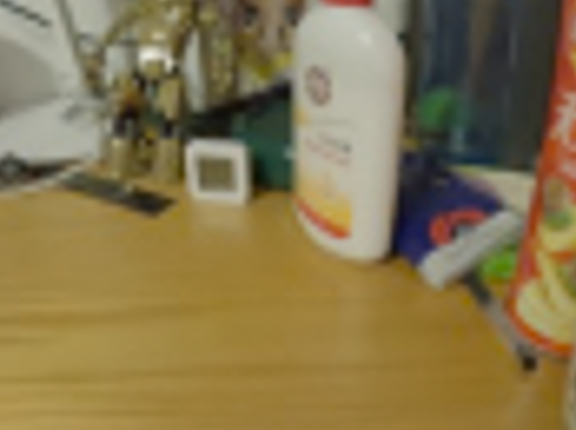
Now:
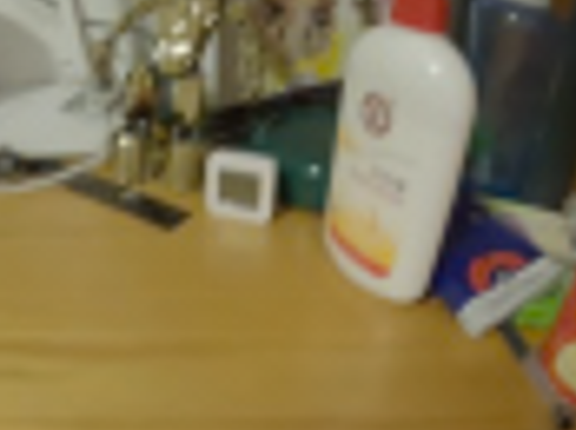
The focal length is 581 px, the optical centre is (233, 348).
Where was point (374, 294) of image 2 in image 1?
[339, 256]
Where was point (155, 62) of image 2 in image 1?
[139, 68]
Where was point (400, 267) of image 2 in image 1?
[358, 227]
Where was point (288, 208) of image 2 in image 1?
[264, 189]
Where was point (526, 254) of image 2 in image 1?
[486, 209]
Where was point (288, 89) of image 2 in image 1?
[269, 84]
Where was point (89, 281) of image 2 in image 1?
[79, 263]
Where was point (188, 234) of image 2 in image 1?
[174, 219]
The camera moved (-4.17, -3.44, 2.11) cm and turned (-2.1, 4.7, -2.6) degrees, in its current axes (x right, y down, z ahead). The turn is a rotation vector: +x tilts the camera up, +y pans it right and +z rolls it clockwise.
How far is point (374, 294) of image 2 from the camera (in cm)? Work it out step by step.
Same point in image 1: (339, 256)
Lens distortion: small
Without the rotation = (339, 256) rotated by (2.1, -4.7, 2.6) degrees = (295, 239)
Shift in x = 295 − 374 = -79 px
Pixels from centre = 295 − 233 = 62 px
Depth = (focal length × move right − pixels from centre × move ahead) ÷ shift = (581 × (-4.17) − 62 × 2.11) ÷ (-79) = (-2422.77 − 130.82) ÷ (-79) = -2553.59 ÷ (-79) = 32.3 cm
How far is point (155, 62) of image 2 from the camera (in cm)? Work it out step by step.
Same point in image 1: (139, 68)
Lens distortion: too large to triangulate
Depth by eye ≈ 37.6 cm
